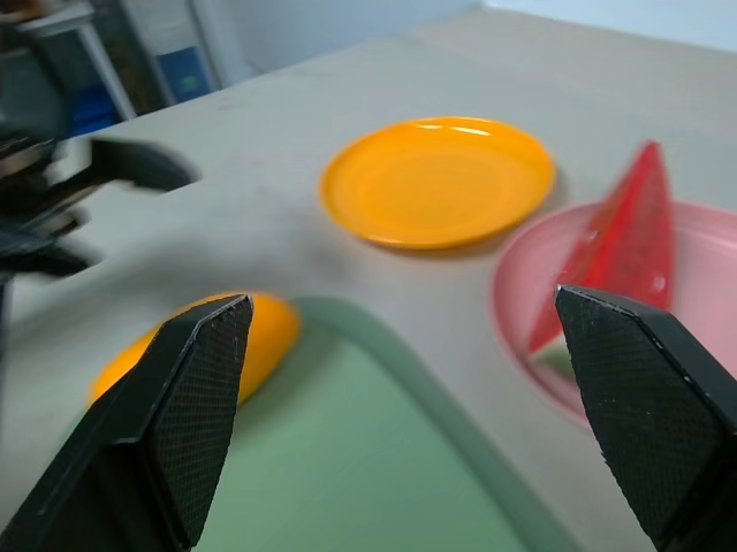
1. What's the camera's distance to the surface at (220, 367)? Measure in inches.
3.2 inches
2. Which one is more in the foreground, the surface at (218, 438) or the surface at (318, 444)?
The surface at (218, 438)
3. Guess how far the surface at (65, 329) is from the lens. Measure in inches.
13.3 inches
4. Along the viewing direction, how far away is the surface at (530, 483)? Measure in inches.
8.2 inches
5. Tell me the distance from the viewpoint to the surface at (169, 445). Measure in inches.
2.5 inches
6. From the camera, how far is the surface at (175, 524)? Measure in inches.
2.6 inches
